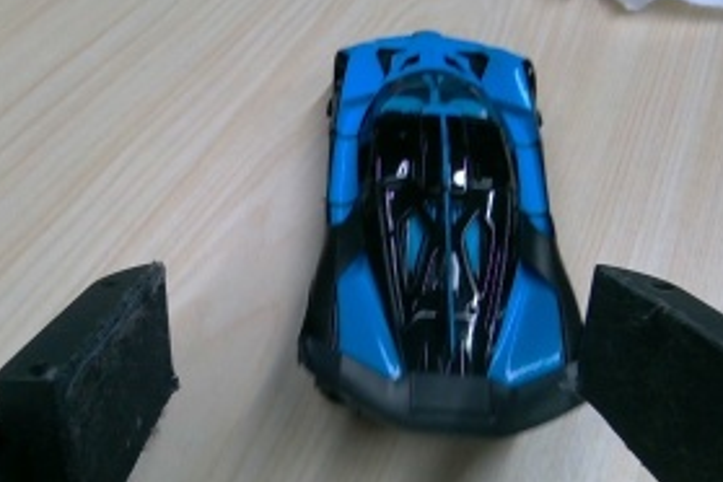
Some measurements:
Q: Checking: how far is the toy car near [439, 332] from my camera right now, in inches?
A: 5 in
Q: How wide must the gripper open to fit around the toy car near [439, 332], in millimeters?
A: 59 mm
